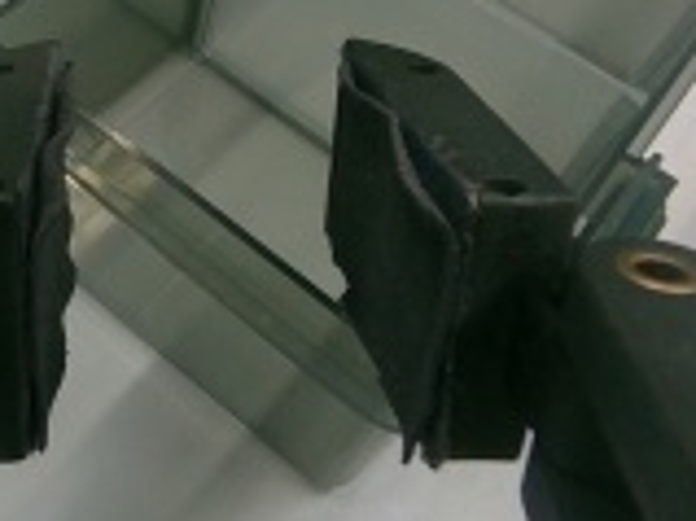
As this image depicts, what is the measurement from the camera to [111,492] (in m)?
0.122

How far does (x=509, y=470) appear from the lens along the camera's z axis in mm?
140

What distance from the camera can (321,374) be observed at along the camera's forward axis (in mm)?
98

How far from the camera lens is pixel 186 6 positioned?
14.7cm

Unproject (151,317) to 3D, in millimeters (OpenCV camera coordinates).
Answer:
(-27, 8, 129)

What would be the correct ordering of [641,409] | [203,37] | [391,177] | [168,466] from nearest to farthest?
1. [641,409]
2. [391,177]
3. [168,466]
4. [203,37]

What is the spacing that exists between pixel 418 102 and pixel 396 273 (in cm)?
1.5

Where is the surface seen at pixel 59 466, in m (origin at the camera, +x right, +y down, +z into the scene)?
(-0.037, 0.027, 0.122)

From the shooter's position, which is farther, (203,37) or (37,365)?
(203,37)

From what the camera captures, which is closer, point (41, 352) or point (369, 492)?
point (41, 352)

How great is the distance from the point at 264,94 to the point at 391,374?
0.268 feet

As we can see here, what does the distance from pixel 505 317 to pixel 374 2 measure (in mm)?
70

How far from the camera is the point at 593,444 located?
0.226 ft

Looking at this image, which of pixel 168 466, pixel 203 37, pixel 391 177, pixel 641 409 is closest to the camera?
pixel 641 409

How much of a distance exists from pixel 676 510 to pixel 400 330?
0.099 feet

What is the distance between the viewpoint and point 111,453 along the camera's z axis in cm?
12.5

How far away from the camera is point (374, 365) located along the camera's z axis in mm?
90

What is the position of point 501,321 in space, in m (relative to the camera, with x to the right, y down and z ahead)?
(0.011, 0.004, 0.076)

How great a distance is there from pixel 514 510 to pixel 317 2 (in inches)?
2.93

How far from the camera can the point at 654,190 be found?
0.404 ft

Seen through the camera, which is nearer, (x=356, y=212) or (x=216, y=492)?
(x=356, y=212)

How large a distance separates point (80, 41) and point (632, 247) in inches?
3.19

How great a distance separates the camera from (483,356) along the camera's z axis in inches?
3.06
